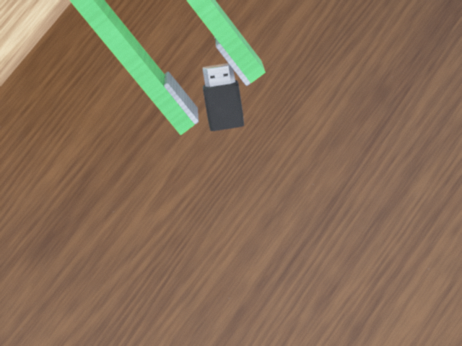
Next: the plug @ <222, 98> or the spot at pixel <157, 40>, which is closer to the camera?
plug @ <222, 98>
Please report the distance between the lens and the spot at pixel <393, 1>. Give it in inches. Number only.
58.3
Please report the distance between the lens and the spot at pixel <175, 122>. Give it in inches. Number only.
16.8
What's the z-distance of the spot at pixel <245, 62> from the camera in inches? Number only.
16.4
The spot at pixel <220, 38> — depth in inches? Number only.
16.3
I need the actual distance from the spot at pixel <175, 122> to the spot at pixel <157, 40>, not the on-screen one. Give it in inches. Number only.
40.9
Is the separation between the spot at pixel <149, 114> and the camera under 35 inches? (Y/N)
N.
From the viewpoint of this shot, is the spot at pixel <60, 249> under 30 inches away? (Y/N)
N.
